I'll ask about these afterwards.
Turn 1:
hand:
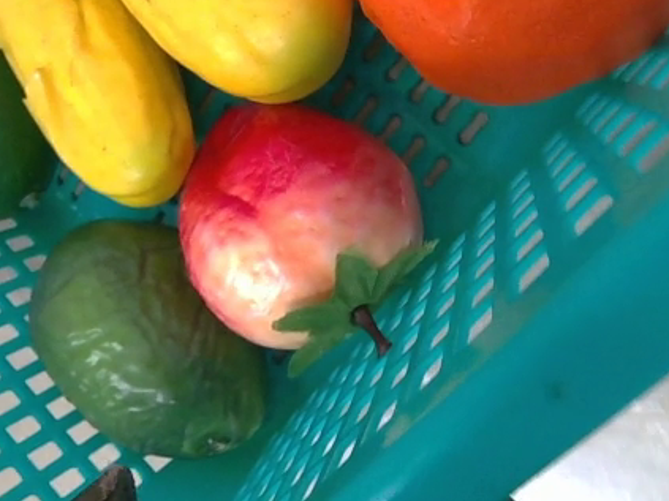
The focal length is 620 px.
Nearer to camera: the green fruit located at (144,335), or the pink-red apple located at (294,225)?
Pretty sure it's the pink-red apple.
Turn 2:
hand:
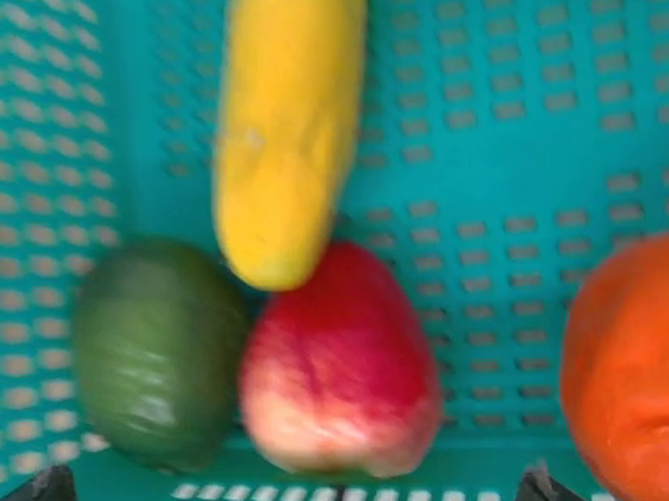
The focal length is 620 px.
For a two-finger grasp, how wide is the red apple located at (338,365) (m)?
Around 0.056 meters across.
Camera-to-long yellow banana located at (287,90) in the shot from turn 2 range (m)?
0.177 meters.
